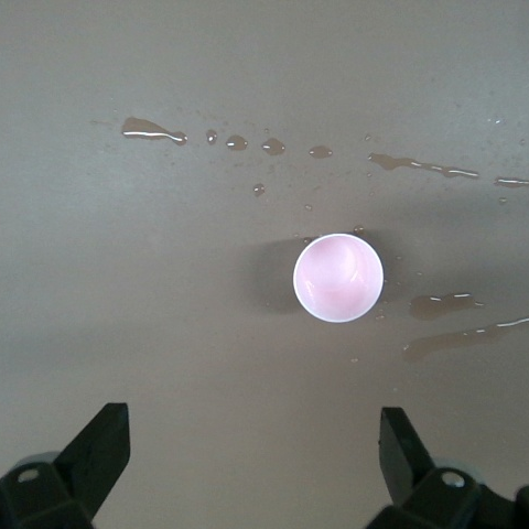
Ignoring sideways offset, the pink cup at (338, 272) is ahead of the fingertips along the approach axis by 269 millimetres.
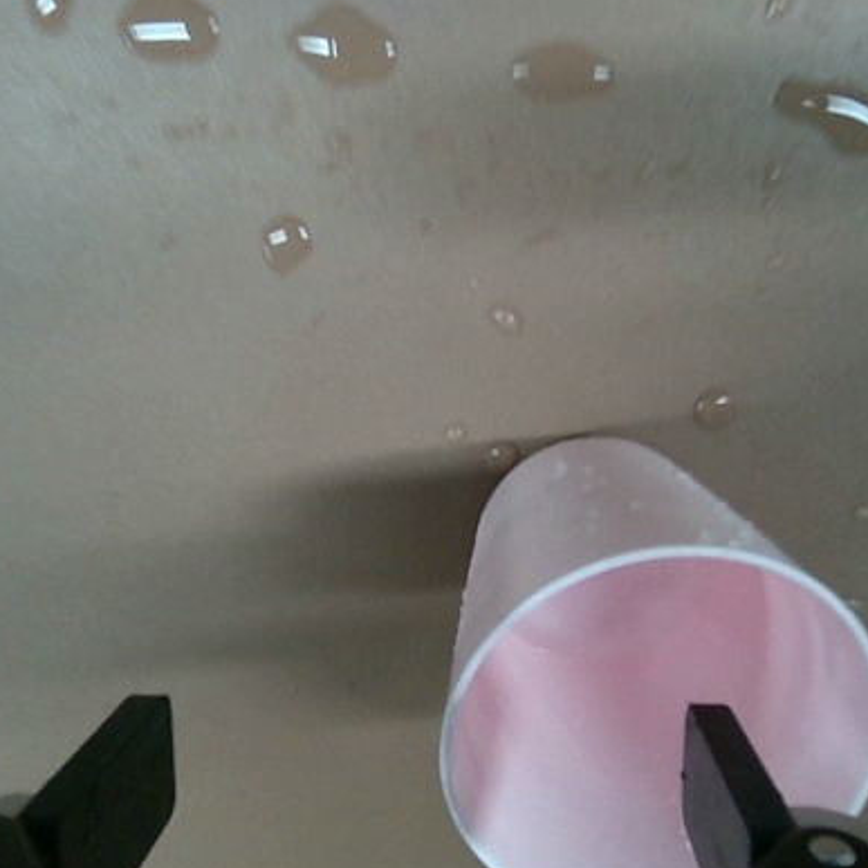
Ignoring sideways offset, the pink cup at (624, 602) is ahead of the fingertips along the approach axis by 61 millimetres.
